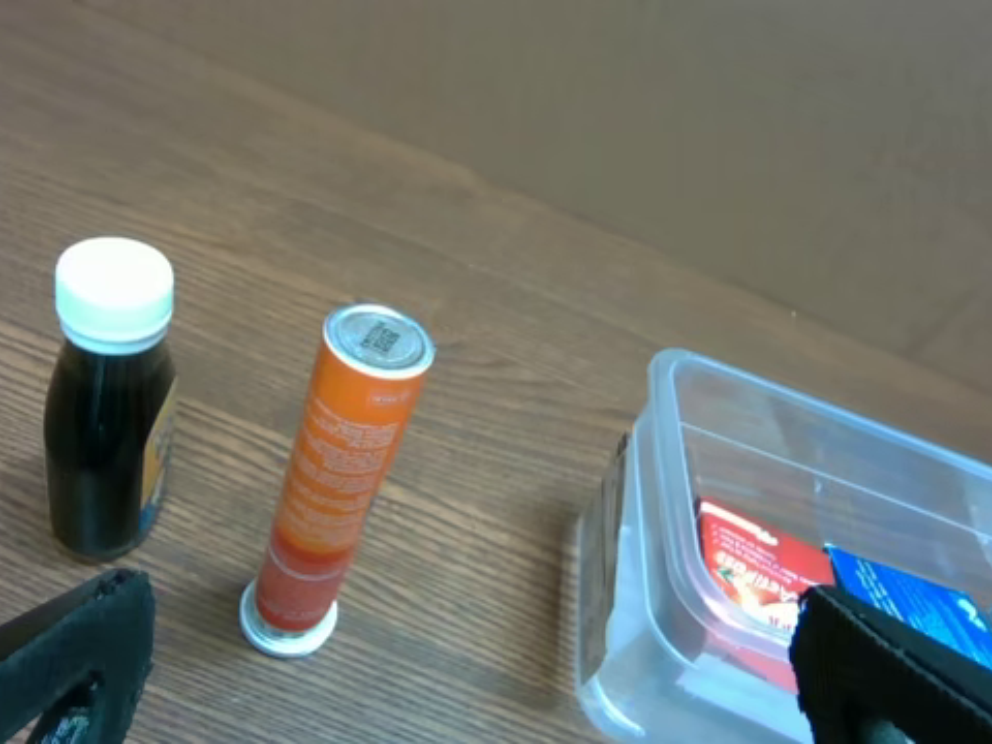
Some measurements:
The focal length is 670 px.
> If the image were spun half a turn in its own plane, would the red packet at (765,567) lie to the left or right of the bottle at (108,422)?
left
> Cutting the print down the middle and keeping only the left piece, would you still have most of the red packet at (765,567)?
no
